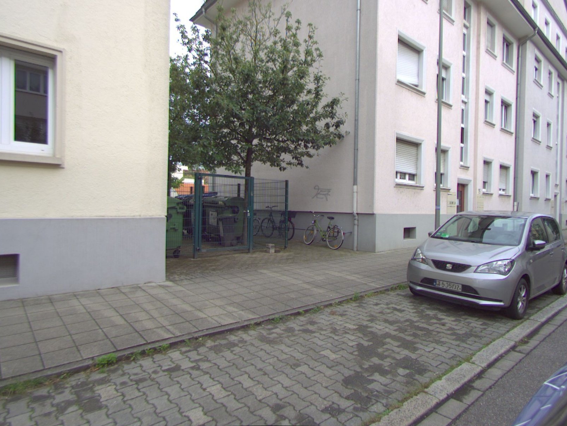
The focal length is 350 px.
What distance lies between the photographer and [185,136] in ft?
29.2

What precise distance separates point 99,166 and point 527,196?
812 inches

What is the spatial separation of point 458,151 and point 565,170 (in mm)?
16081

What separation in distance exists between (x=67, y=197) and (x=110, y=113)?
139 centimetres

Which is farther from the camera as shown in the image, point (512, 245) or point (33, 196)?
point (512, 245)

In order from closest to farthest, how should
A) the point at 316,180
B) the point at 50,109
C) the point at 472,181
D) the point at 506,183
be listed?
the point at 50,109 < the point at 316,180 < the point at 472,181 < the point at 506,183

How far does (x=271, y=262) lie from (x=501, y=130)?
14.9 m

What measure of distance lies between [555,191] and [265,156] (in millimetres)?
20997

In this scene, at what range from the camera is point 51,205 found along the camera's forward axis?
4817mm

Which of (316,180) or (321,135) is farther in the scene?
(316,180)

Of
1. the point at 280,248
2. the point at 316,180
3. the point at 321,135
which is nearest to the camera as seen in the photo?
the point at 280,248

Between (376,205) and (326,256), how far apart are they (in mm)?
2462

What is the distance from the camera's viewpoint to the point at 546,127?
21.1 meters

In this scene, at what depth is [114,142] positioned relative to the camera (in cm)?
536

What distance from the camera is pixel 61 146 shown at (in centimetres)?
487

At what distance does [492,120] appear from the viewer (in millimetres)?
16092

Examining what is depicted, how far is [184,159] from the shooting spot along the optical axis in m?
14.1

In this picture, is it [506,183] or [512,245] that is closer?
[512,245]

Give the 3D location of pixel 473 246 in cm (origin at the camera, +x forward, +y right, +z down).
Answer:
(538, 285, 49)

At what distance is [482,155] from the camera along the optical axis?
1566cm

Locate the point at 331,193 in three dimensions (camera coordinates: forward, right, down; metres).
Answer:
(11.49, 1.56, -0.62)

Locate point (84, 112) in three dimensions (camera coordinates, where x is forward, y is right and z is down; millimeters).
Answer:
(5063, -2926, -1418)

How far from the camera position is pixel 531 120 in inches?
747
